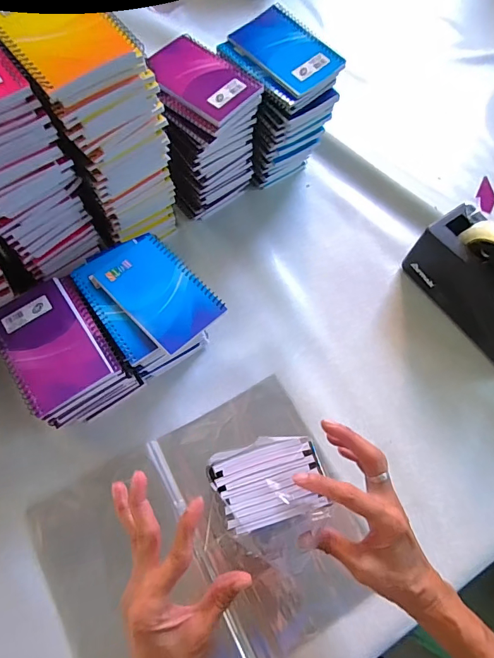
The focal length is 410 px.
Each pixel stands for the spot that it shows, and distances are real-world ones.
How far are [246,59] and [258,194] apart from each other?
176mm

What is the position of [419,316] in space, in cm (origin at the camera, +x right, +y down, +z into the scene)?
(23.5, -1.7, 55.8)

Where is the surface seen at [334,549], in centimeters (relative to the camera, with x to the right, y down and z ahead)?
(7.3, 18.4, 34.0)

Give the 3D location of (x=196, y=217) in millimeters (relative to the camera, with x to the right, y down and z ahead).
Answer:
(-74, -165, 605)

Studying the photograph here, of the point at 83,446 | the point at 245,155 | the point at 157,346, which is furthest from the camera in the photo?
the point at 245,155

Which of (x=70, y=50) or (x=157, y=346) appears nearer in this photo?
(x=70, y=50)

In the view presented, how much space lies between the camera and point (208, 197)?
1.858 feet

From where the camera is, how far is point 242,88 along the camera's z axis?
0.48 metres

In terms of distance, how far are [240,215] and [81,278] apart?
0.27 meters

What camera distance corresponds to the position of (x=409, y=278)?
1.896 ft

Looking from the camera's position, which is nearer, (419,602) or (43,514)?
(419,602)

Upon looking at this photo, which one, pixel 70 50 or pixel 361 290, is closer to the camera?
pixel 70 50

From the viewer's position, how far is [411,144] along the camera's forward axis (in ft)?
2.35

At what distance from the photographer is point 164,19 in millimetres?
745

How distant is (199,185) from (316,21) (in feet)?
1.73

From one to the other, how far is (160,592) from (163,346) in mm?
216

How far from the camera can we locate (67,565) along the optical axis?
1.422 feet

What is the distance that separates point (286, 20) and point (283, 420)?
1.650ft

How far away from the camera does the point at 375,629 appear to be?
0.42m

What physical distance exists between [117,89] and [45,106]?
6.5 cm

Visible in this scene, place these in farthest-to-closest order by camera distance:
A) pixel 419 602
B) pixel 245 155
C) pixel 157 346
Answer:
pixel 245 155
pixel 157 346
pixel 419 602

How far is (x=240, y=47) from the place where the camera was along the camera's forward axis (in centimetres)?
50.9

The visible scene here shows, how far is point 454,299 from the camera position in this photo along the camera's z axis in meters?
0.53
